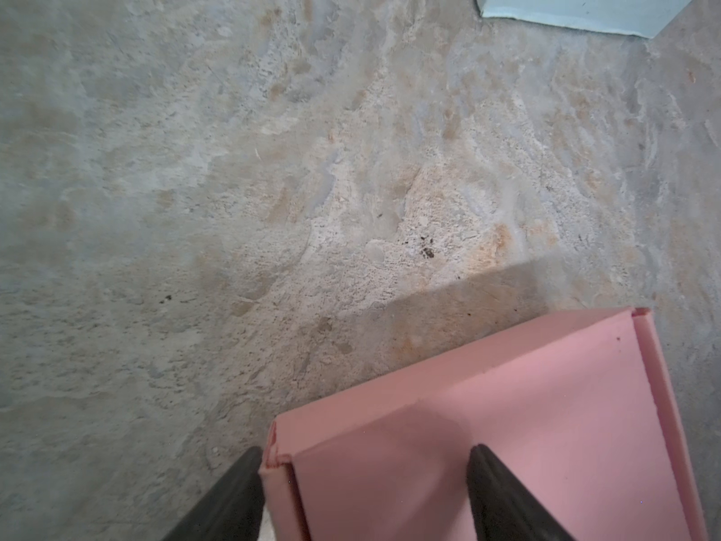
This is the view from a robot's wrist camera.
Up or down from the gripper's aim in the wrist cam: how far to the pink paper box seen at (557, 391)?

0.8 cm up

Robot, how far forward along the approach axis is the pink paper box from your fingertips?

approx. 1.9 cm

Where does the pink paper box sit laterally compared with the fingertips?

7.0 cm to the right

